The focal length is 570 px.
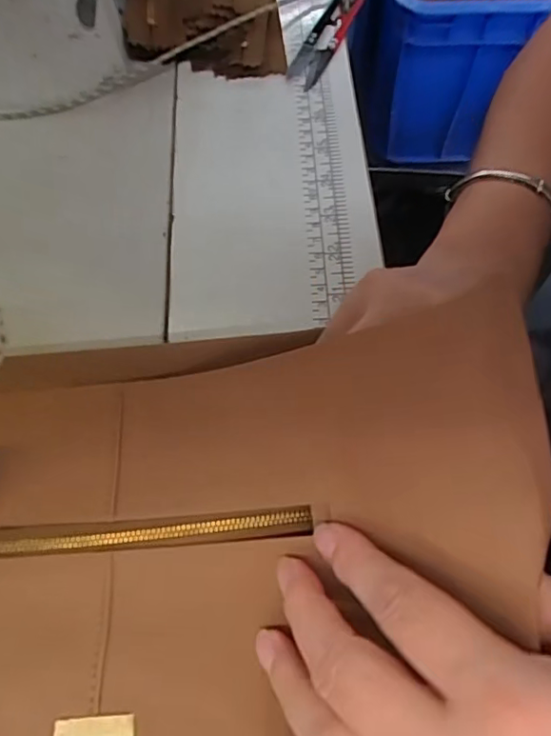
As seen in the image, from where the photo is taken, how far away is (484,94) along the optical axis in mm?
585

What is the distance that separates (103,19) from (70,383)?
21.2cm

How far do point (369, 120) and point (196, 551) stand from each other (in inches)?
20.63

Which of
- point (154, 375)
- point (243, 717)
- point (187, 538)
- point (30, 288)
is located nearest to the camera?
point (243, 717)

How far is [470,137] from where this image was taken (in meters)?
0.64

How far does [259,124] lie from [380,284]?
16.2cm

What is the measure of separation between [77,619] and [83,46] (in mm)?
295

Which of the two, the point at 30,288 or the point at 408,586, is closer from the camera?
the point at 408,586

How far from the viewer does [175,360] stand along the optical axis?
268 mm

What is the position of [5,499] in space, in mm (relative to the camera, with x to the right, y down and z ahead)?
(-111, 54, 243)

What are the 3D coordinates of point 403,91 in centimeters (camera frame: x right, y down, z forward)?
(13.1, -28.3, 57.3)

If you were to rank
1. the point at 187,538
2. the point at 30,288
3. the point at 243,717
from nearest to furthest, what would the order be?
the point at 243,717 → the point at 187,538 → the point at 30,288

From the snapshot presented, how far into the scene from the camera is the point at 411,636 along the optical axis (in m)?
0.17

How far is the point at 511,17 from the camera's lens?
0.50 metres

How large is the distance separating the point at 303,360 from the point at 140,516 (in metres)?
0.09

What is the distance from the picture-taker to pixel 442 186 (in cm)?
72.3

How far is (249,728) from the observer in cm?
21.2

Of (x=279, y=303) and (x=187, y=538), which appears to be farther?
(x=279, y=303)

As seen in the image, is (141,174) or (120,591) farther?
(141,174)

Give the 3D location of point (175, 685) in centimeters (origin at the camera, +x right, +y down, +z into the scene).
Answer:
(-3.6, 11.6, 21.7)

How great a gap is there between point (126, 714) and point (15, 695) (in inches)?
1.59

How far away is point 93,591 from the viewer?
23.0cm

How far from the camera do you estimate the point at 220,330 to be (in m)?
0.28
